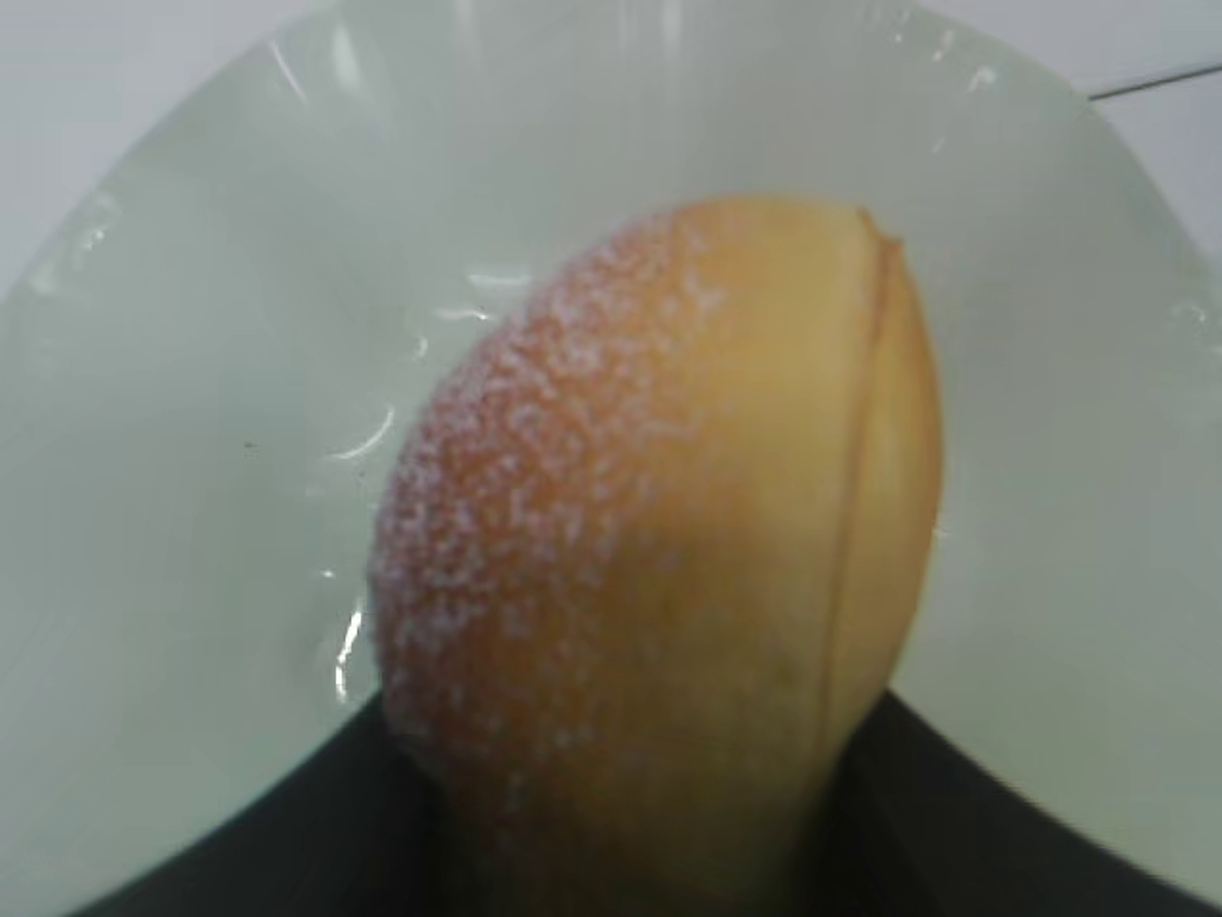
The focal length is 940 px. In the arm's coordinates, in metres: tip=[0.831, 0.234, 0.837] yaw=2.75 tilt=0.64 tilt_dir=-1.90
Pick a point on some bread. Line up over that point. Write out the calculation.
Bread: at (671, 554)
Where the gripper would land: (630, 675)
Gap right in the image ≈ 0.005 m
Gap up in the image ≈ 0.010 m
Image right, in the arm's axes = (cos(yaw), sin(yaw)) = (cos(2.75), sin(2.75)) = (-0.924, 0.382)
Image up, in the arm's axes = (-sin(yaw), cos(yaw)) = (-0.382, -0.924)
Move = gap right * image right + gap up * image up = 0.005 * (-0.924, 0.382) + 0.010 * (-0.382, -0.924) = (-0.008, -0.007) m
New position = tip + move = (0.831, 0.234) + (-0.008, -0.007) = (0.823, 0.227) m
Length of the move = sqrt((-0.008)^2 + (-0.007)^2) = 0.011 m
Lined up already (within 0.02 m)? 0.011 < 0.02, so yes
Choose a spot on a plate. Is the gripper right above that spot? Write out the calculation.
Plate: at (172, 438)
Where the gripper would land: (630, 675)
Gap right in the image ≈ -0.084 m
Gap up in the image ≈ 0.041 m
Image right, in the arm's axes = (cos(yaw), sin(yaw)) = (cos(2.75), sin(2.75)) = (-0.924, 0.382)
Image up, in the arm's axes = (-sin(yaw), cos(yaw)) = (-0.382, -0.924)
Move = gap right * image right + gap up * image up = -0.084 * (-0.924, 0.382) + 0.041 * (-0.382, -0.924) = (0.062, -0.070) m
New position = tip + move = (0.831, 0.234) + (0.062, -0.070) = (0.893, 0.164) m
Length of the move = sqrt(0.062^2 + (-0.070)^2) = 0.094 m
Lined up (within 0.02 m)? 0.094 >= 0.02, so no
